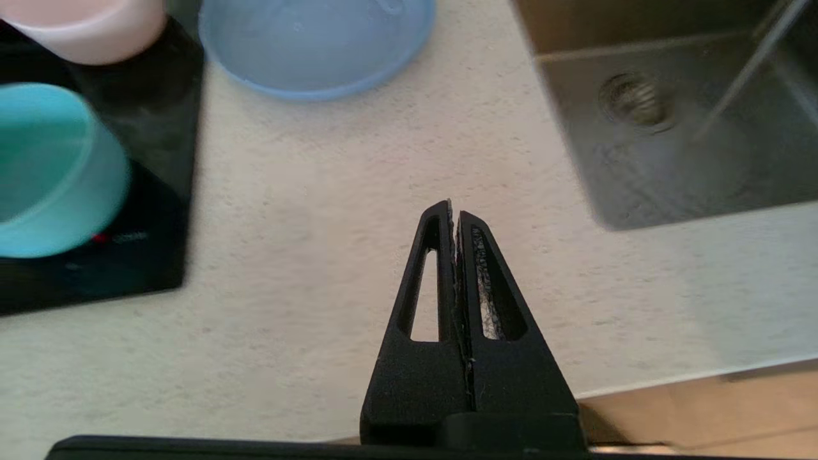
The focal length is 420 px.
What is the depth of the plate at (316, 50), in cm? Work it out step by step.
Real size ≈ 18.0 cm
Edge pixels: (205, 50), (420, 50)
Size in the image = 420 - 205 = 215 px
Depth = focal length · real size / size in the image = 420 · 18.0 / 215 = 35.2 cm
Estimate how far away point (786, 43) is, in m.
0.626
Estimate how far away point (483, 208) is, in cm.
30.8
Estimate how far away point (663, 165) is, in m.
0.572
